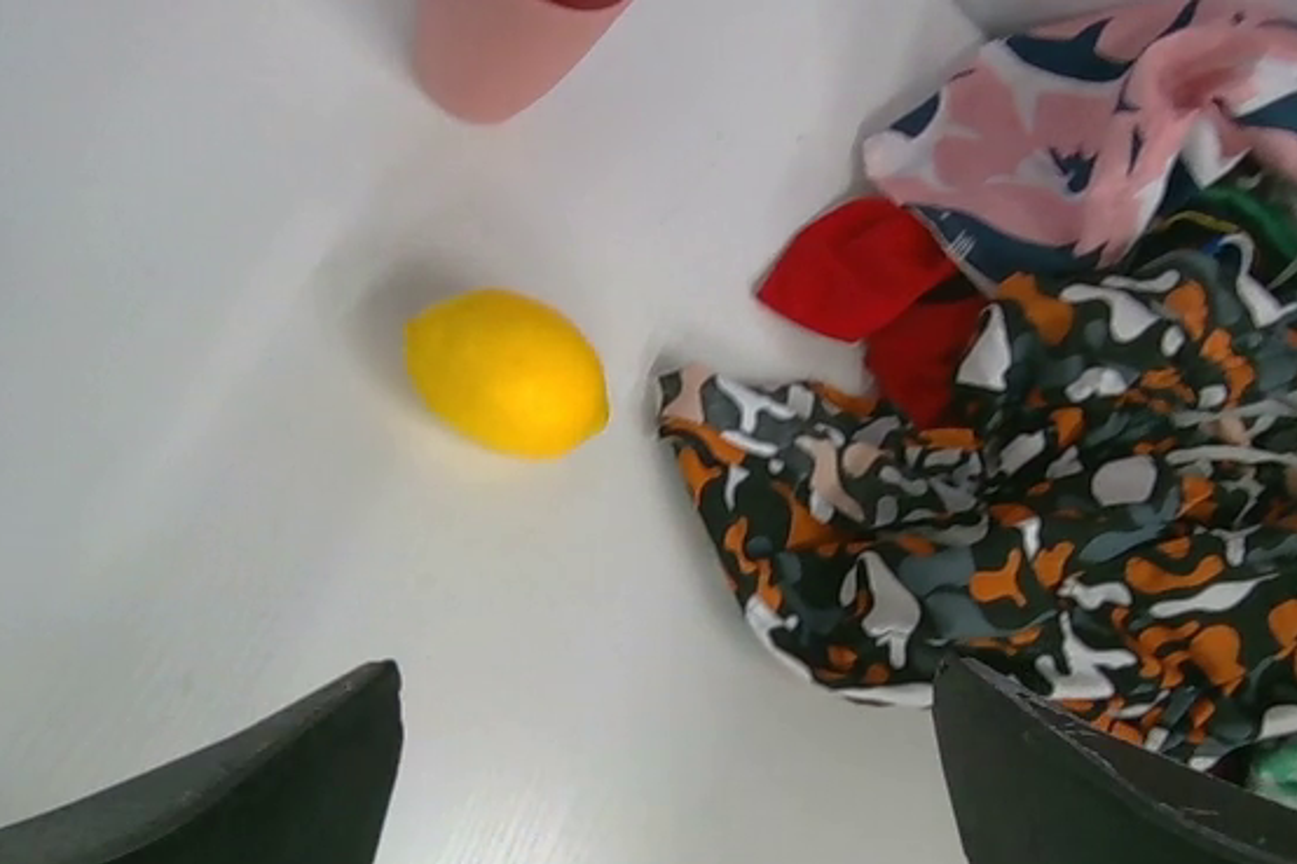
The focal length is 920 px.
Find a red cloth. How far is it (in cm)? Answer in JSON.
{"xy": [869, 286], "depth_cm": 48.5}
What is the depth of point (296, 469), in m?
0.366
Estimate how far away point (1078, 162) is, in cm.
48.6
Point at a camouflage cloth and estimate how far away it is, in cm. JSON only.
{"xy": [1045, 516], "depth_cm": 42.9}
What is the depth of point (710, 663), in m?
0.456
